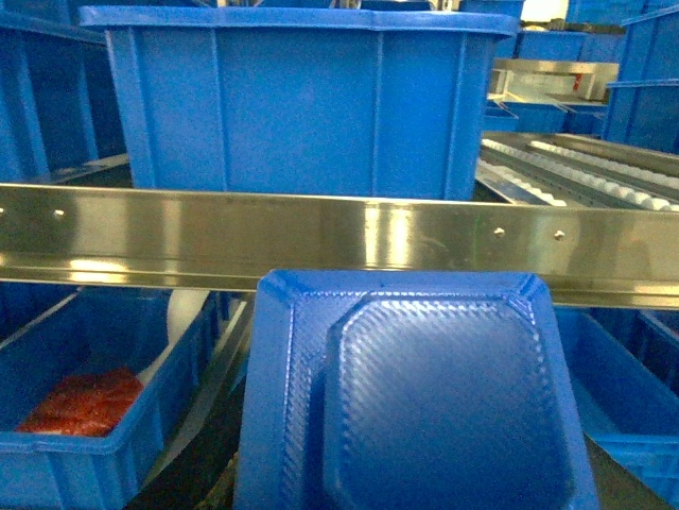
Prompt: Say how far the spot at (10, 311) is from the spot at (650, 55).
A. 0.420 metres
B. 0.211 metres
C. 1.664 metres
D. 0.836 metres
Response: C

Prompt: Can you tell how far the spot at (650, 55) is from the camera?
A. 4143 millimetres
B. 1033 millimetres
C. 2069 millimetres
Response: B

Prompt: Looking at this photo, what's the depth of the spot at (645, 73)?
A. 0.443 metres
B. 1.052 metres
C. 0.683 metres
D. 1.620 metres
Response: B

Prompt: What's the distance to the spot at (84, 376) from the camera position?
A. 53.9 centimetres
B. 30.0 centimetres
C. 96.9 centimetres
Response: C

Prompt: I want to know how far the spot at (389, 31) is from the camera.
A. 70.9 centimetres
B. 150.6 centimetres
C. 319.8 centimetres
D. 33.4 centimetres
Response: D

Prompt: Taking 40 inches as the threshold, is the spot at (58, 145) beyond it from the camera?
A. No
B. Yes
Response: A

